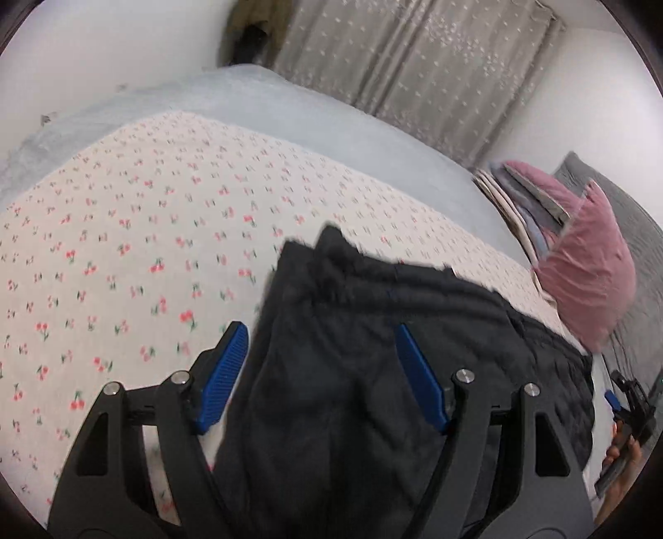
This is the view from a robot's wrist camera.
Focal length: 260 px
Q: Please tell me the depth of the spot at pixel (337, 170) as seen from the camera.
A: ~500mm.
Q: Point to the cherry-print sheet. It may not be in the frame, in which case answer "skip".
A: (145, 249)
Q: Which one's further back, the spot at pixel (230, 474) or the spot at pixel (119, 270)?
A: The spot at pixel (119, 270).
